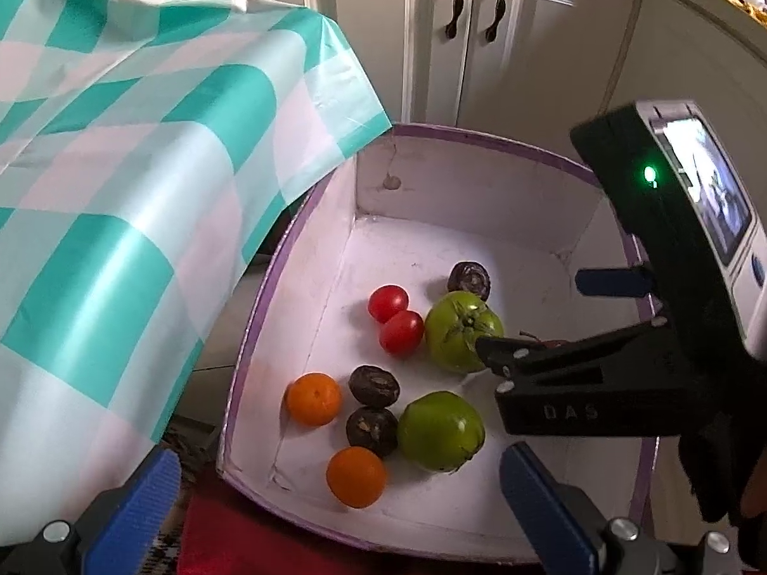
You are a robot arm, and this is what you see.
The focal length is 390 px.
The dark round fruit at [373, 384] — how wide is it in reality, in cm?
About 3.8 centimetres
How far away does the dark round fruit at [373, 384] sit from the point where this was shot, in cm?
About 27.8 centimetres
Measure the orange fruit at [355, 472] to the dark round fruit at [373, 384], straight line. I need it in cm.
About 6.6 centimetres
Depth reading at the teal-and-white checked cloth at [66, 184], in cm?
About 11.6 centimetres
